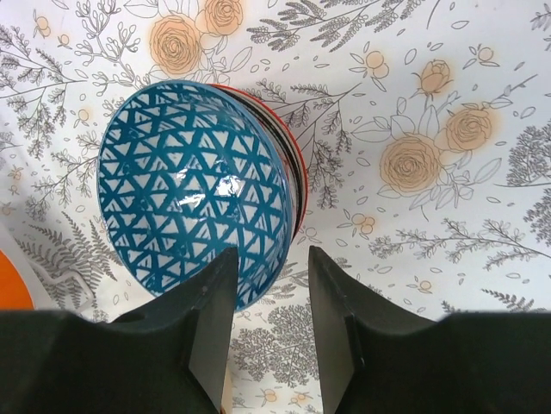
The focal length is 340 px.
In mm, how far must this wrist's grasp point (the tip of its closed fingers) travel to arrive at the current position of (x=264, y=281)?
23

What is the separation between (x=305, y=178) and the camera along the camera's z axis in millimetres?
187

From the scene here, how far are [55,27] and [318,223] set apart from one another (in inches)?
9.62

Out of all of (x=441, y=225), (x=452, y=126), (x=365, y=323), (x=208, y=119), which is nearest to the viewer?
(x=365, y=323)

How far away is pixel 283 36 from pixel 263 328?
0.229 metres

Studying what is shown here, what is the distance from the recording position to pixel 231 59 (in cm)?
23.0

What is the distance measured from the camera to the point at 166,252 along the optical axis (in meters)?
0.205

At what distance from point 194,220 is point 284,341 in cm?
15.0

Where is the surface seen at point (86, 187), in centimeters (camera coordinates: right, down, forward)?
(-16.2, -2.0, 28.7)

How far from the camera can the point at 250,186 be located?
0.200m

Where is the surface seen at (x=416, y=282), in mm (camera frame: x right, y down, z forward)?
(106, 54, 253)

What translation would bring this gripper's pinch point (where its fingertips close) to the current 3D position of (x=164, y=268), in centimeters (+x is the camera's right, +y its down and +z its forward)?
(-6.5, 1.5, 5.2)

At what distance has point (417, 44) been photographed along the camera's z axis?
204mm

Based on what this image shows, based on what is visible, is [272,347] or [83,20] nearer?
[83,20]

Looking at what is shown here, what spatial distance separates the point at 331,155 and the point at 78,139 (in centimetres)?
20.5

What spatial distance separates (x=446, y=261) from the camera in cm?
24.3

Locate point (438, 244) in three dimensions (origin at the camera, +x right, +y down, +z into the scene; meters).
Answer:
(0.116, 0.024, 0.240)

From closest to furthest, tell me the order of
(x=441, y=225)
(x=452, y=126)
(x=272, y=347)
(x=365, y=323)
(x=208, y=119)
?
(x=365, y=323) → (x=208, y=119) → (x=452, y=126) → (x=441, y=225) → (x=272, y=347)

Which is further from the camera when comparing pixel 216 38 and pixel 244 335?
pixel 244 335

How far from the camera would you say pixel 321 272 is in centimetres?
11.0

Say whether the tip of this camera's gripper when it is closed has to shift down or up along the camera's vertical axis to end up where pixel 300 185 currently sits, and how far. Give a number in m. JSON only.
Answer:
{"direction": "up", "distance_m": 0.032}

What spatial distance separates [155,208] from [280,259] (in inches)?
3.56

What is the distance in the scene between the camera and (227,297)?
11.6cm

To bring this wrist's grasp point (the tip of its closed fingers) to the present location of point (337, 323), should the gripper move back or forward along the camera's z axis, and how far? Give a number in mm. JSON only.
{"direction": "back", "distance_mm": 71}

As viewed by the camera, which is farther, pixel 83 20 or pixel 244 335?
pixel 244 335

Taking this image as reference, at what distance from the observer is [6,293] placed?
0.246 meters

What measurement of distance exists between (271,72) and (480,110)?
0.135 meters
